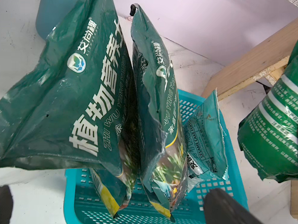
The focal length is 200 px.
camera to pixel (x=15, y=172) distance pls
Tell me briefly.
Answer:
It's about 12.5 inches away.
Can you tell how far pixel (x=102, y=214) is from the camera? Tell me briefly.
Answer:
It's 12.5 inches away.
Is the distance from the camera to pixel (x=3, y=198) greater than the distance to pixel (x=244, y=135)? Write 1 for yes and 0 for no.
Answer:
0
